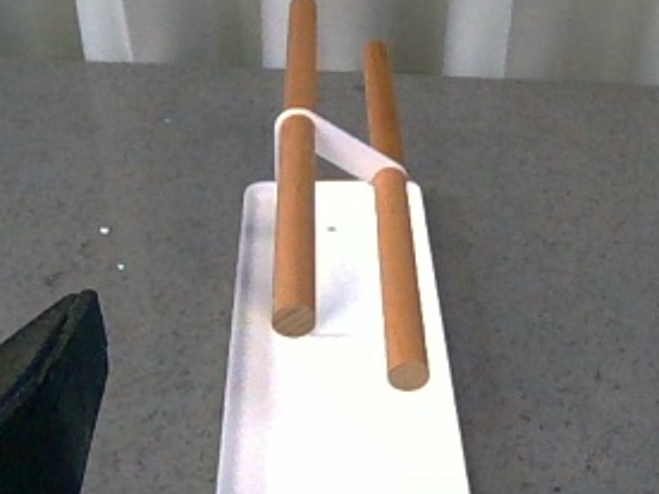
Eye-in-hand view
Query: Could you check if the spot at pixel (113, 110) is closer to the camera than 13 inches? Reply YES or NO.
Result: NO
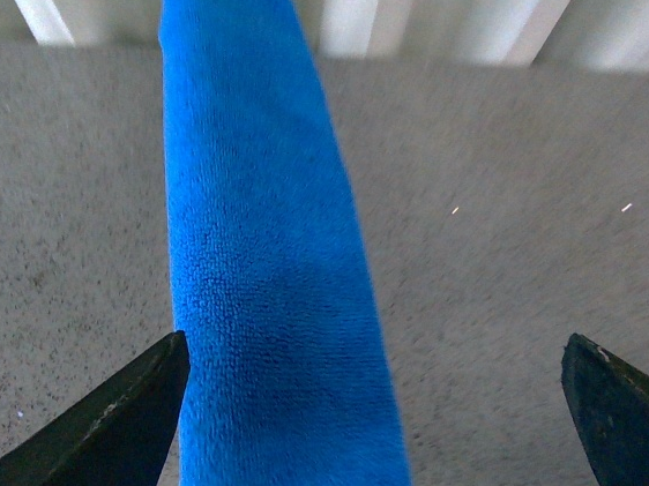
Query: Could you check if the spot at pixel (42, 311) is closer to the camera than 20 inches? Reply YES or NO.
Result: YES
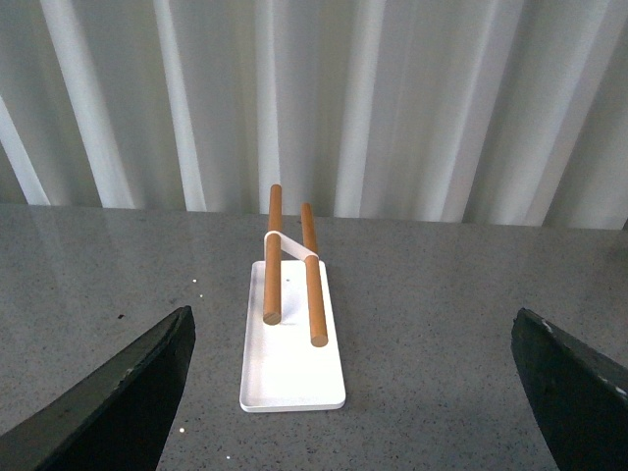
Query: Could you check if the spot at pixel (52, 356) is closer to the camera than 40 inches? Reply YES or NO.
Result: YES
